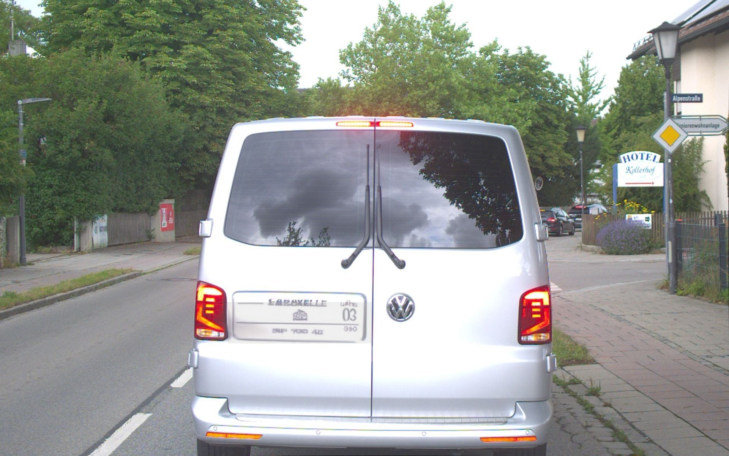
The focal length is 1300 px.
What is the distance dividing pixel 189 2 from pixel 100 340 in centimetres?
3645

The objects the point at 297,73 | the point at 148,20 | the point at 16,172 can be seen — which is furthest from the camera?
the point at 297,73

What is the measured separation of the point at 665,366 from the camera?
12079mm

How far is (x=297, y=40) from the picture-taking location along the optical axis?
2160 inches

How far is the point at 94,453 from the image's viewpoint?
26.2 feet

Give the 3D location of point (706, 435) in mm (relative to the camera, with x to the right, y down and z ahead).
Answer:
(2265, 1382, 8546)

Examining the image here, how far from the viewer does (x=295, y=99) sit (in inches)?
2003

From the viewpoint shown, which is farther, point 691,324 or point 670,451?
point 691,324

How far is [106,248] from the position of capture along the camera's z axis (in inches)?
1495

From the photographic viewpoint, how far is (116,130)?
3637 centimetres

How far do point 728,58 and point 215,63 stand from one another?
1821 centimetres

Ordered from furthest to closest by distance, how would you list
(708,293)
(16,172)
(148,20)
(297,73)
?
(297,73), (148,20), (16,172), (708,293)

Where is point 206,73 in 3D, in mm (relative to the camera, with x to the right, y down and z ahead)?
(-6002, -5751, 50150)

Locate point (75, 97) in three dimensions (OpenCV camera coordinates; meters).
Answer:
(-8.85, -3.86, 40.17)

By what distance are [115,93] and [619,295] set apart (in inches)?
778

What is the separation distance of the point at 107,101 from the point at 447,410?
1213 inches

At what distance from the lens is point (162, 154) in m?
44.8

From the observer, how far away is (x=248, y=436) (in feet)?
20.2

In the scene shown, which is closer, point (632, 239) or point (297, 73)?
point (632, 239)

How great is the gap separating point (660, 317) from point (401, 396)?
10761 millimetres

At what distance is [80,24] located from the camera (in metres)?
49.7

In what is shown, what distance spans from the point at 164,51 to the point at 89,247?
45.8 feet

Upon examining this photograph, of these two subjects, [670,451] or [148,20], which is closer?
[670,451]
